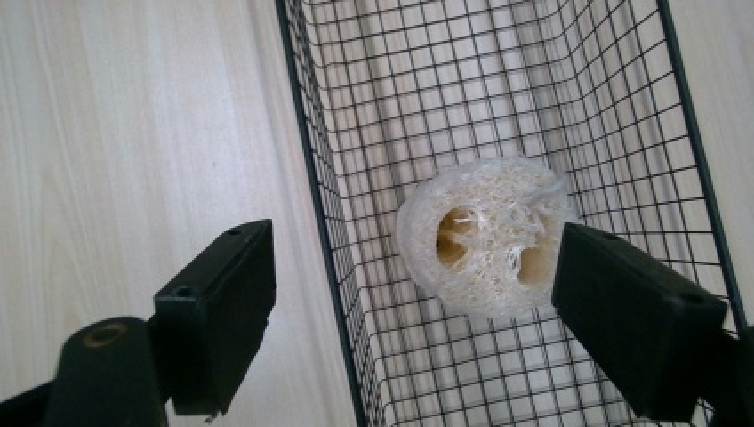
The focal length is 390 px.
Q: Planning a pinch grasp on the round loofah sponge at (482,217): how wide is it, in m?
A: 0.06 m
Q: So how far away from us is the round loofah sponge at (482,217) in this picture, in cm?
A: 14 cm
